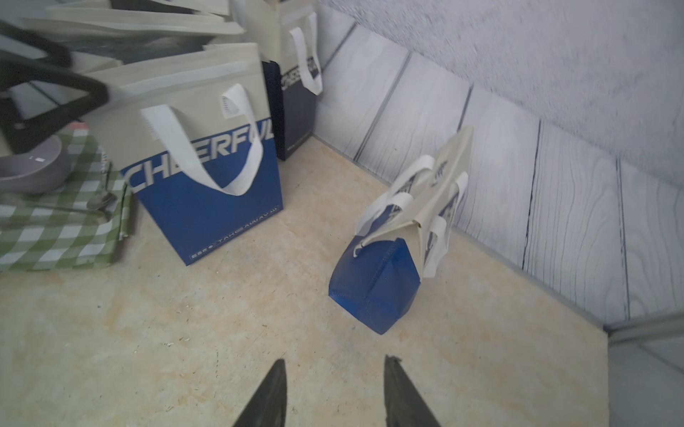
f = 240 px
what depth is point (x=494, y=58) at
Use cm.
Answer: Looks like 37.2cm.
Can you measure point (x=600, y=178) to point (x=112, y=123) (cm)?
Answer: ~63.9cm
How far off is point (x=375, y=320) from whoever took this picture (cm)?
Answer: Somewhere near 37.4cm.
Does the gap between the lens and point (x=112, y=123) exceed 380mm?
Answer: no
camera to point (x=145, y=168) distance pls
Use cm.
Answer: 27.2cm, roughly.
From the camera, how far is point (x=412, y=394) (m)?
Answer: Looks like 0.073m.
